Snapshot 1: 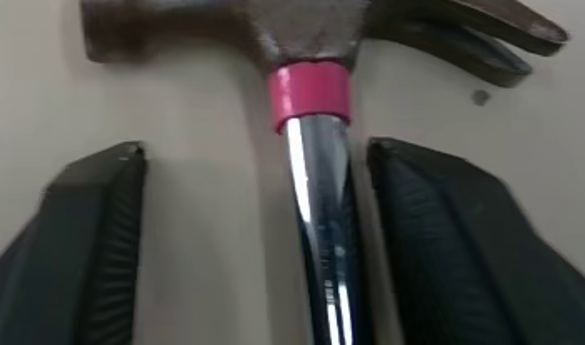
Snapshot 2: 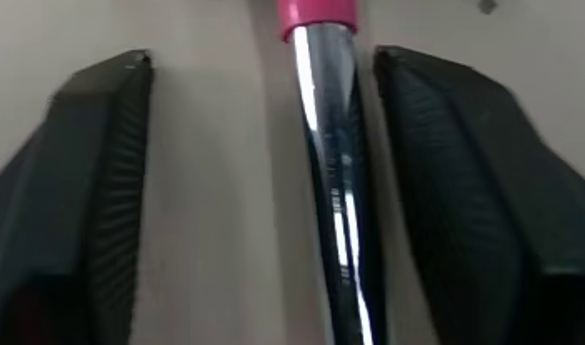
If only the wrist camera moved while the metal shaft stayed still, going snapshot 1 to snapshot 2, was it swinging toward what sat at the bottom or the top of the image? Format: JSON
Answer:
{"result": "the bottom"}
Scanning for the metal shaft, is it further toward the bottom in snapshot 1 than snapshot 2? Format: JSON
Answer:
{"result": "yes"}
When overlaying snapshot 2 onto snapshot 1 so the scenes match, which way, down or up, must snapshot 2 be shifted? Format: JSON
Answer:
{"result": "down"}
